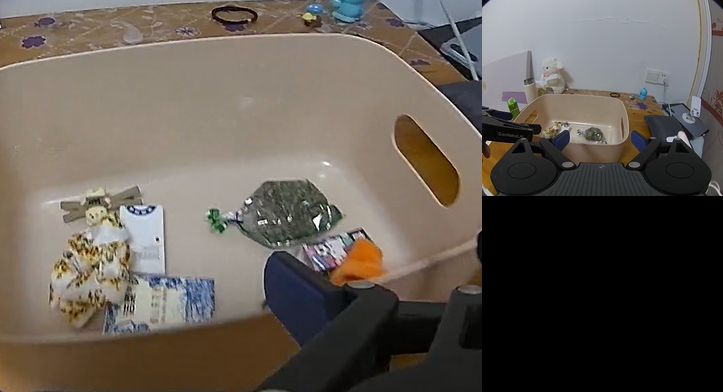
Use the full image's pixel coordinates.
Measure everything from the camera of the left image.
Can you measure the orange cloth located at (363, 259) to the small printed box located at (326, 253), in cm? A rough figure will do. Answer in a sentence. From the orange cloth located at (363, 259) to the small printed box located at (326, 253) it is 3 centimeters.
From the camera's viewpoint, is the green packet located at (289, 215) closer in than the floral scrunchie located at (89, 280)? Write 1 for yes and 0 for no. 0
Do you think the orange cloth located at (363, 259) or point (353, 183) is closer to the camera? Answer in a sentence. Of the two, the orange cloth located at (363, 259) and point (353, 183), the one nearest the camera is the orange cloth located at (363, 259).
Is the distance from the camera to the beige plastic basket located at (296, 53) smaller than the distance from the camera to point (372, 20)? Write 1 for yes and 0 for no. 1
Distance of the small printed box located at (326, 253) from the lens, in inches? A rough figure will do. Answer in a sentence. Relative to the camera, the small printed box located at (326, 253) sits at a depth of 13 inches.
